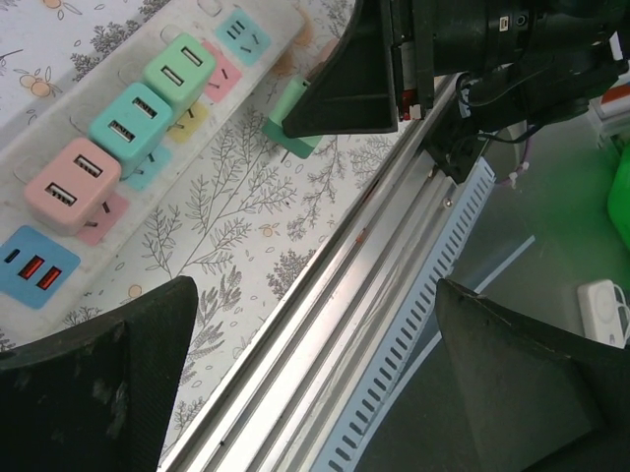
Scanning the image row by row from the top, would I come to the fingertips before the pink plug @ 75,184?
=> no
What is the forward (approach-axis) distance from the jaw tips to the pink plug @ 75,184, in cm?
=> 5.0
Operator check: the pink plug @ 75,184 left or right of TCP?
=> left
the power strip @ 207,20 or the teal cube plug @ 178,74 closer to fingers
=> teal cube plug
